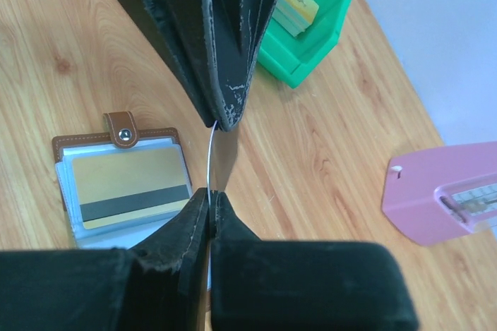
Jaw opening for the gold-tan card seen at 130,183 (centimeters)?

It's about 5.5 centimeters across.

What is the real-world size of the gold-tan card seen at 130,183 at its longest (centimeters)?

My estimate is 8.6 centimeters.

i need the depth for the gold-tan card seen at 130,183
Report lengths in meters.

I'd estimate 0.238 meters.

